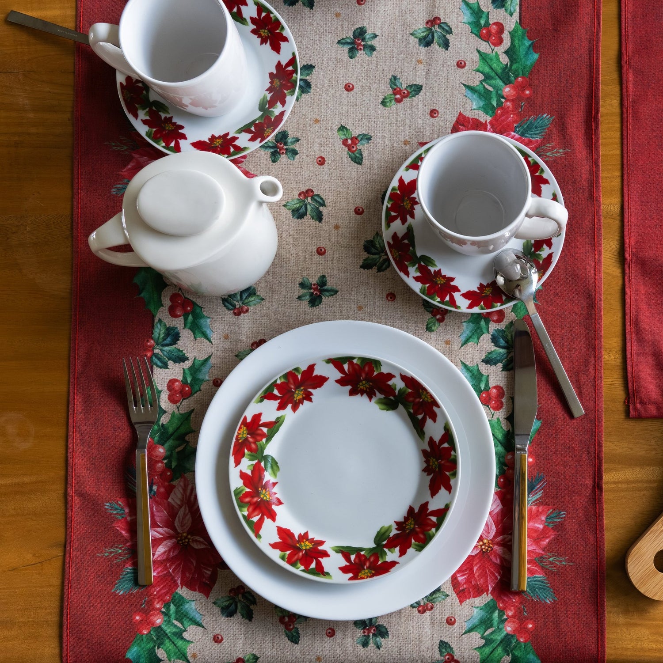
> The white teapot is how far from the camera?
a: 35 centimetres
b: 62 centimetres
c: 110 centimetres
b: 62 centimetres
> I want to know how far the silver fork is from the camera.
a: 7 centimetres
b: 34 centimetres
c: 15 centimetres
d: 74 centimetres
d: 74 centimetres
> the camera and the silver knife at x=521, y=445 less than 100 centimetres apart?
a: Yes
b: No
a: Yes
> How far off is the silver spoon at x=524, y=289 from whoever took this picture?
a: 70 centimetres
b: 139 centimetres
a: 70 centimetres
